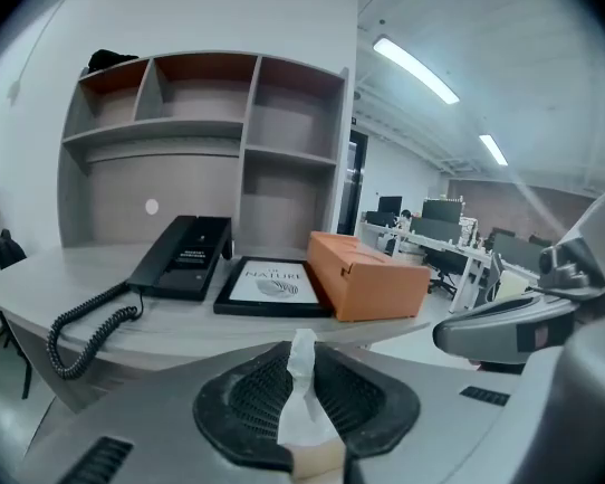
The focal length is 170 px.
Q1. how far between the orange box near column 367, row 280 and point column 164, row 209
Give it in centimetres. Use a full sentence.
A1. The estimated distance from point column 164, row 209 to the orange box near column 367, row 280 is 61 centimeters.

Q2. What's the camera's distance to the orange box near column 367, row 280? Give it in centimetres. Use a full sentence.
A2. The orange box near column 367, row 280 is at a depth of 20 centimeters.

Q3. Which one is less deep in the scene, point column 199, row 225 or point column 164, row 209? Use a full sentence.
A3. Looking at point column 199, row 225 and point column 164, row 209, the camera sits closer to point column 199, row 225.

Q4. At what distance from the camera does point column 412, row 286 appear? Give it in centimetres. Use a full sentence.
A4. Relative to the camera, point column 412, row 286 sits at a depth of 22 centimeters.

Q5. Tell me if point column 384, row 112 is beyond 600 centimeters from the camera.
A5. No.

